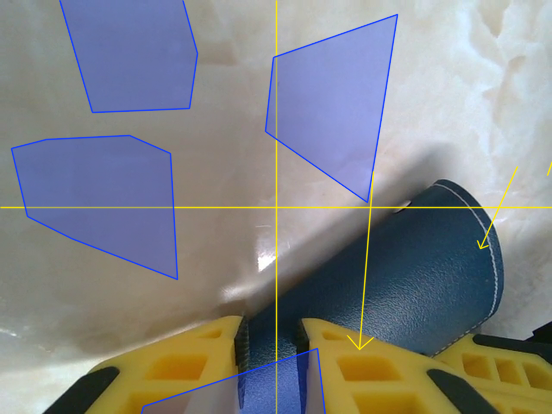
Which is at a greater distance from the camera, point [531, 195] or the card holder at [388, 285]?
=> point [531, 195]
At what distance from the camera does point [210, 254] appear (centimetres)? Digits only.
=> 9.0
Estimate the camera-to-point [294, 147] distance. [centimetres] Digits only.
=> 8.8
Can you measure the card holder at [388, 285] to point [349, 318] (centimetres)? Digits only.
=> 1.5
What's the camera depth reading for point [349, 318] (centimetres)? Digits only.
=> 9.6
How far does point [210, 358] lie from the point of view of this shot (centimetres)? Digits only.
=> 6.8
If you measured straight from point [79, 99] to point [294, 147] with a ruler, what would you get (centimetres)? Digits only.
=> 4.9
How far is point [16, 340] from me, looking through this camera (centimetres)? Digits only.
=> 7.7
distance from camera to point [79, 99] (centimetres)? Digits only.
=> 6.4
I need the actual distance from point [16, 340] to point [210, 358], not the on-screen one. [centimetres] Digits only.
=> 4.7
